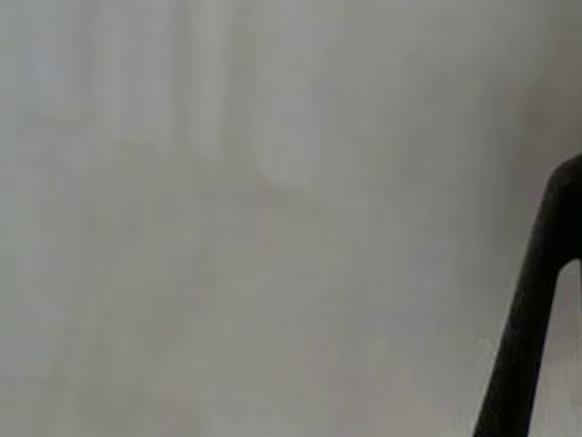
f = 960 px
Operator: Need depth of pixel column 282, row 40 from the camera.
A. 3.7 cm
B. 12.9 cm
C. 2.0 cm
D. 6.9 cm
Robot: B
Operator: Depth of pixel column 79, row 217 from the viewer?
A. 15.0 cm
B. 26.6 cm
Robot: A
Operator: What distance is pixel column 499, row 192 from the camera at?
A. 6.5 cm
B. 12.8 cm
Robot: B
